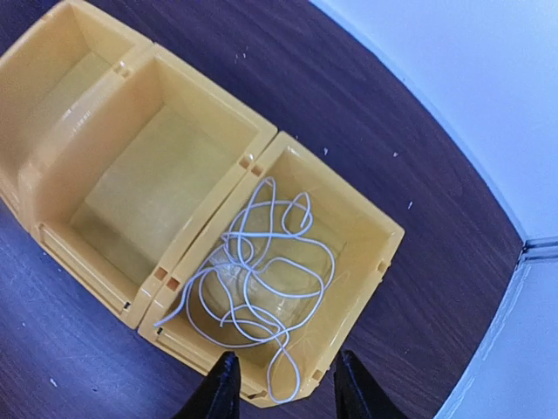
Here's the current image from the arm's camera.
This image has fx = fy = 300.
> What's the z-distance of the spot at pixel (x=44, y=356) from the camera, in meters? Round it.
That's 0.19m.
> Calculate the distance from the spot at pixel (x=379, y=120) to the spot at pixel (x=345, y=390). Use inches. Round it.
Straight line: 12in.
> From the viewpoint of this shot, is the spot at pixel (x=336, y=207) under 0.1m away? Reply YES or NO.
NO
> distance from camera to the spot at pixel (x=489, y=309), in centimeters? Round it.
Around 32cm.
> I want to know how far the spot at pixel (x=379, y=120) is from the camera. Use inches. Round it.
13in from the camera.
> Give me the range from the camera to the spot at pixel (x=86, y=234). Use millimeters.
It's 219mm away.
